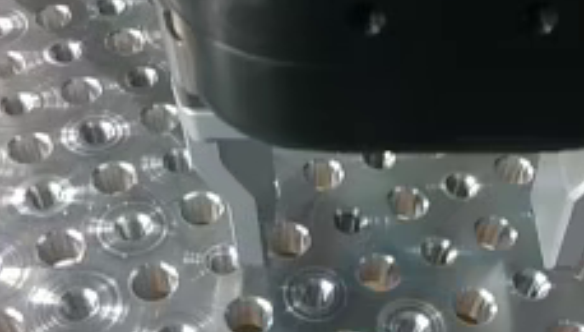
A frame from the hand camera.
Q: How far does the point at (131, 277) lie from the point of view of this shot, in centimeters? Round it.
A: Approx. 15 cm
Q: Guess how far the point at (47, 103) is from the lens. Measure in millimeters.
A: Approx. 184 mm
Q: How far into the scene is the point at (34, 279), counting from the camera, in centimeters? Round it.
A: Approx. 15 cm
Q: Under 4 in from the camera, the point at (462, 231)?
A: No
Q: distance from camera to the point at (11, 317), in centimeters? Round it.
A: Approx. 15 cm
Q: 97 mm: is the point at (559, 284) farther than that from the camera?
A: Yes
